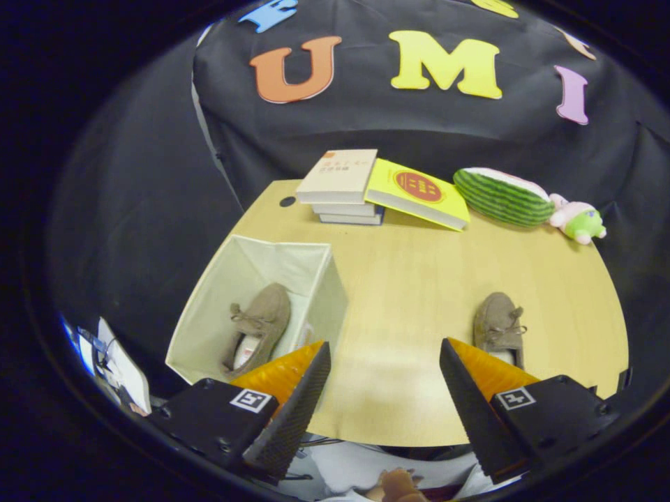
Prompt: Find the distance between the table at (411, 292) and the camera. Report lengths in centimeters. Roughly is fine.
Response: 42 cm

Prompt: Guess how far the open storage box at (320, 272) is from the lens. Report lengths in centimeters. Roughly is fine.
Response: 28 cm

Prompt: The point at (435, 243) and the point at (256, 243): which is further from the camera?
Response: the point at (435, 243)

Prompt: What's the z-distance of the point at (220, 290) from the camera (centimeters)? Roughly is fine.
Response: 35 cm

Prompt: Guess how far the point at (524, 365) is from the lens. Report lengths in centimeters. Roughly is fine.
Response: 24 cm

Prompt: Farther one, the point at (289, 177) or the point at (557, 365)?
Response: the point at (289, 177)

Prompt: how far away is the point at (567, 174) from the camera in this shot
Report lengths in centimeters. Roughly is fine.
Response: 49 cm

